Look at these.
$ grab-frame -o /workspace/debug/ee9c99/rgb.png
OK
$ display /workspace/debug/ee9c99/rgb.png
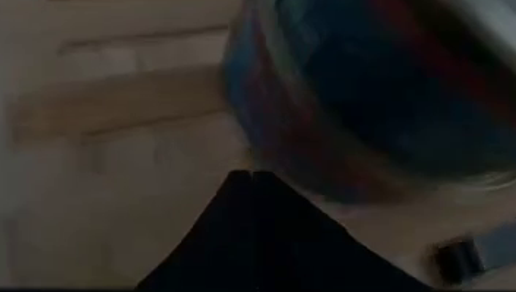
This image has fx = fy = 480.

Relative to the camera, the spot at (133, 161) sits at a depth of 12 cm.
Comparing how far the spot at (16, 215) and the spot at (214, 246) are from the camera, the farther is the spot at (16, 215).
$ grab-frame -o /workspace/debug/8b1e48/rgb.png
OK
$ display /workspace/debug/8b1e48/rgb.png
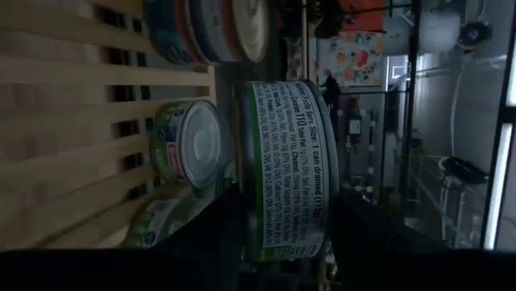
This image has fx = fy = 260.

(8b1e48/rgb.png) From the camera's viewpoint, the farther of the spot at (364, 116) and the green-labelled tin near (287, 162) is the spot at (364, 116).
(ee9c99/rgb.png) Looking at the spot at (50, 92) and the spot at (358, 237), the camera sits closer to the spot at (50, 92).
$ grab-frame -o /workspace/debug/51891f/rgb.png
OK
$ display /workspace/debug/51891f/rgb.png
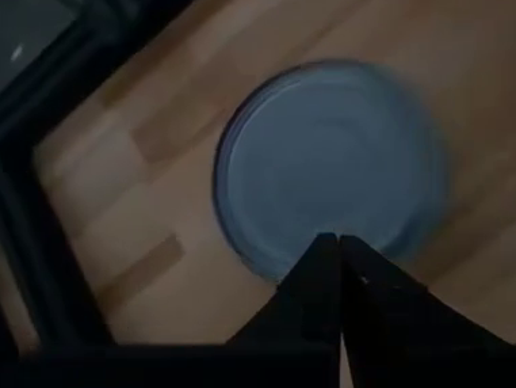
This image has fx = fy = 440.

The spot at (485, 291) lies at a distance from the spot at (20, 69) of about 27 cm.
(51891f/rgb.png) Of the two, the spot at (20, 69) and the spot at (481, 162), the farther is the spot at (20, 69).
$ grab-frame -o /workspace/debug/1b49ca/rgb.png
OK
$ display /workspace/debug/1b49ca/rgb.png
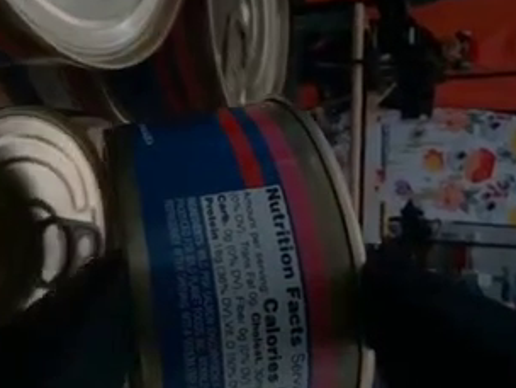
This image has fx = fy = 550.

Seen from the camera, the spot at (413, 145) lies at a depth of 362 cm.
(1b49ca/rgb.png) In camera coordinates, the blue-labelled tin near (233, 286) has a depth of 9 cm.
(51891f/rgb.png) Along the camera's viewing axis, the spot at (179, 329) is 20 cm out.
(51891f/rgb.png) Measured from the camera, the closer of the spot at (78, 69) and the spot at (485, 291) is the spot at (485, 291).
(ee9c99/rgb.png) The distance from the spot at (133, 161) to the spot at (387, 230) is 8 cm.
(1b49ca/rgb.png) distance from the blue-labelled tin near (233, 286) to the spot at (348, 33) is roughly 250 cm
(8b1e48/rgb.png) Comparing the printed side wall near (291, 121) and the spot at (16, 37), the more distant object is the spot at (16, 37).
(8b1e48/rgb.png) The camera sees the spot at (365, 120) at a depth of 414 cm.
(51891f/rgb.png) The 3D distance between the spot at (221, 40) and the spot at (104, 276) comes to 13 cm.
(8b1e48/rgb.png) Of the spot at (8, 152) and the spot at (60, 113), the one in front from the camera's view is the spot at (8, 152).
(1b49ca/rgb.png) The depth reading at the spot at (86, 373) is 7 cm.
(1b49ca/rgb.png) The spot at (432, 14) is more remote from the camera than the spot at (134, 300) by 285 cm.
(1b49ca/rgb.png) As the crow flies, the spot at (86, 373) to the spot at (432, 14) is 316 cm.
